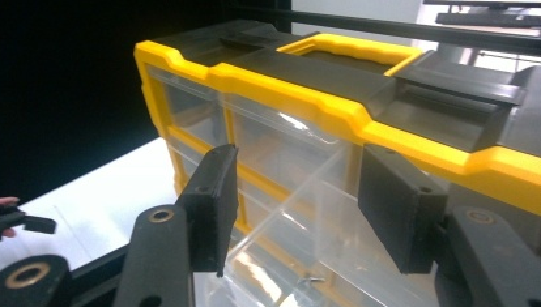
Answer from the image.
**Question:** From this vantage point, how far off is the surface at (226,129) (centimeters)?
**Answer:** 26

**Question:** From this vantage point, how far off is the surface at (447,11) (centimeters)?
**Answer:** 126

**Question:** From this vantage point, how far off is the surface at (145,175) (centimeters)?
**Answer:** 61

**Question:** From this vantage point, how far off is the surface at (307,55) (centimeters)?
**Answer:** 28

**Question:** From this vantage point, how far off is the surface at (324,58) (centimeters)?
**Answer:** 28

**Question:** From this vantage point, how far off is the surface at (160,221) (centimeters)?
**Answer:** 6

